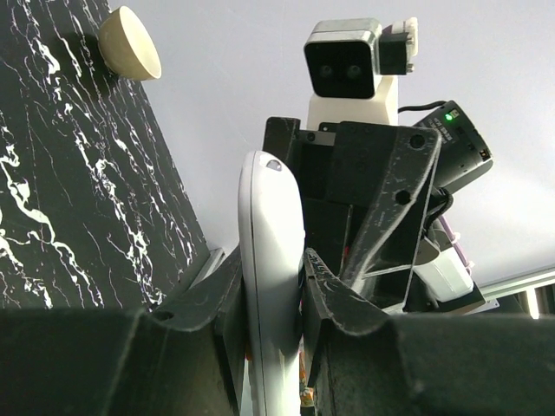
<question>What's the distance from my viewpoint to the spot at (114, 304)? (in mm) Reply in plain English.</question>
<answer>388 mm, roughly.</answer>
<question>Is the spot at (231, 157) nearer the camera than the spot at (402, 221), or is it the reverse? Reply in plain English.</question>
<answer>The spot at (402, 221) is the nearer one.</answer>
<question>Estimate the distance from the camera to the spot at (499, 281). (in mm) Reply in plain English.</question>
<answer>804 mm, roughly.</answer>
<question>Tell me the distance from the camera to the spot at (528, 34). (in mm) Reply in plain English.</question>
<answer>About 666 mm.</answer>
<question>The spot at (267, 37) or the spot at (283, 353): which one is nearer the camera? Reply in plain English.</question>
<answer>The spot at (283, 353) is nearer the lens.</answer>
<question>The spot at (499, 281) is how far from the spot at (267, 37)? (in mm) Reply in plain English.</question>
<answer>Best guess: 772 mm.</answer>
